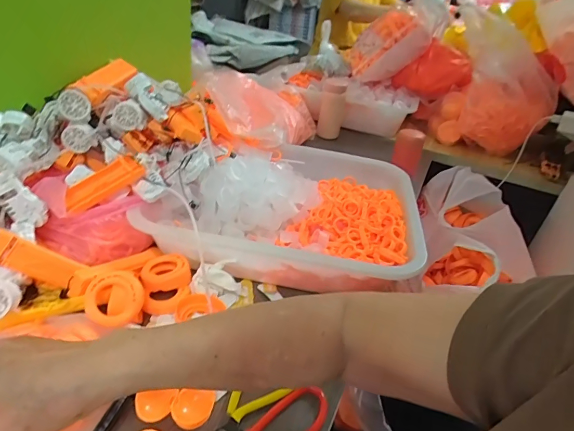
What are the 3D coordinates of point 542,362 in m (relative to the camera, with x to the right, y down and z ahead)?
(0.128, 0.073, 0.191)

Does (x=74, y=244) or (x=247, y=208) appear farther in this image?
(x=247, y=208)

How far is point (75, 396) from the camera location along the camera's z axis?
0.238m

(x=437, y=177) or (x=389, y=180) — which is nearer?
(x=389, y=180)

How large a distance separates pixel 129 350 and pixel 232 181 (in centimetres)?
30.8

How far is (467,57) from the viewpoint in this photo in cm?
93.2

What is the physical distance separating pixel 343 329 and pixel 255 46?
102.53 inches

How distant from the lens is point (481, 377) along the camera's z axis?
21.6 centimetres

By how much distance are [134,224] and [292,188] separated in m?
0.221

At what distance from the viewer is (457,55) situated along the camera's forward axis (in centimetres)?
92.3

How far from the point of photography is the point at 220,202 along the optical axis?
0.521 meters

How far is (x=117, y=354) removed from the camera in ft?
0.839

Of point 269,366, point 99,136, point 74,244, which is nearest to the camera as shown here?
point 269,366

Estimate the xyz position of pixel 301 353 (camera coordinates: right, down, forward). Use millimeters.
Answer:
(11, 107, 296)

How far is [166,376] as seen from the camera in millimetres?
266

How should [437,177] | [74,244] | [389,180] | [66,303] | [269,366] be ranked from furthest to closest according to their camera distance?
1. [437,177]
2. [389,180]
3. [74,244]
4. [66,303]
5. [269,366]

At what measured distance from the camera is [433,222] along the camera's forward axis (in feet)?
2.560

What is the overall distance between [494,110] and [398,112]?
0.673ft

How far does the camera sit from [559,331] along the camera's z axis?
0.616ft

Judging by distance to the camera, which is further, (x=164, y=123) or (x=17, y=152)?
(x=164, y=123)

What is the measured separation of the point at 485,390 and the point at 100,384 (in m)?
0.234

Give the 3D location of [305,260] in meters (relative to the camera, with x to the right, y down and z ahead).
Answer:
(0.021, 0.051, 0.436)

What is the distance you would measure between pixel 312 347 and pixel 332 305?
4.0 centimetres
